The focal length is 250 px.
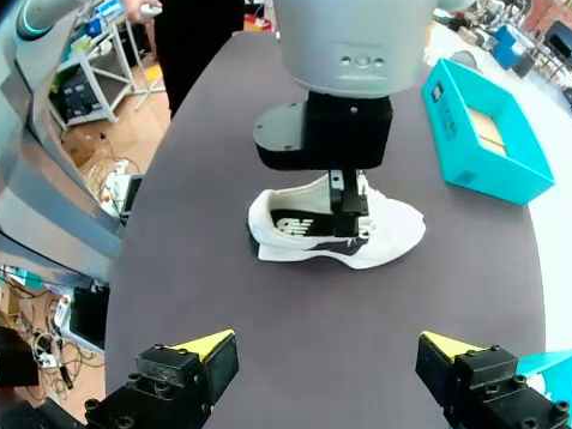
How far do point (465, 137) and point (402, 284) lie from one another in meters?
0.331

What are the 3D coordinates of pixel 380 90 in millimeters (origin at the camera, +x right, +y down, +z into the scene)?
(52, -75, 128)

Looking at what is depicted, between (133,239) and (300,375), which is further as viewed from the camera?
(133,239)

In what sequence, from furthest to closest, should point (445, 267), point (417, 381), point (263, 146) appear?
point (445, 267), point (417, 381), point (263, 146)

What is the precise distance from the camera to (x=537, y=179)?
0.359 m

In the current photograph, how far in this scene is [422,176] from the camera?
0.486 m

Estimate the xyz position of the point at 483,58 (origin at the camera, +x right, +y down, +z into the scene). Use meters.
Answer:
(2.332, -2.140, 2.002)

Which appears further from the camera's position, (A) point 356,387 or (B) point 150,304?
(B) point 150,304

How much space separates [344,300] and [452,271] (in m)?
0.226

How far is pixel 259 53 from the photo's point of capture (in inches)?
26.75

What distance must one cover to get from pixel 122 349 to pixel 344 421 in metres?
0.395

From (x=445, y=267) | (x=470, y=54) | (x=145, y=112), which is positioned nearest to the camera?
(x=445, y=267)

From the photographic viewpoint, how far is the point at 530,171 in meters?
0.353

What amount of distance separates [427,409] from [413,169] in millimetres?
486

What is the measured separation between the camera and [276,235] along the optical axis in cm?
33.3

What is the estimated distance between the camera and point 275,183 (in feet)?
1.532

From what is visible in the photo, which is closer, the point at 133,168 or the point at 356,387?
the point at 356,387

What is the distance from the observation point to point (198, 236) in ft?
1.379

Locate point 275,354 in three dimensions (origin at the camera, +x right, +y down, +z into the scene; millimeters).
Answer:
(-23, 208, 340)

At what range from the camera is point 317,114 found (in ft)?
0.553

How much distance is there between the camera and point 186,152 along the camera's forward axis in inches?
19.68

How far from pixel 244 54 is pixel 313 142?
686 mm

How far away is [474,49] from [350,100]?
3738mm
